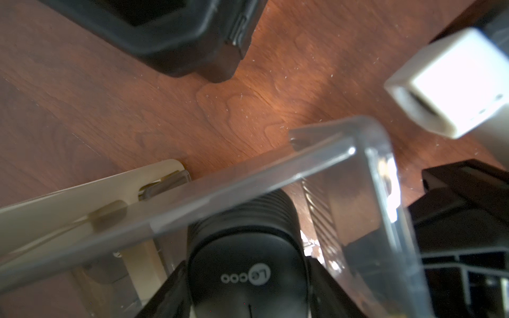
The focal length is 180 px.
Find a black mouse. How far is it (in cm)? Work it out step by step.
Position in the image: (244, 291)
Edges: (188, 255), (303, 254)
Size in the image = √((303 − 188)² + (255 − 254)²) = 115 px
Real size ≈ 5.3 cm
Distance = focal length × real size ÷ size in the image = 180 × 5.3 ÷ 115 = 8.3 cm
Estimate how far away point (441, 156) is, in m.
0.173
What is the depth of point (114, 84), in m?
0.180
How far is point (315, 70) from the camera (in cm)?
16.7
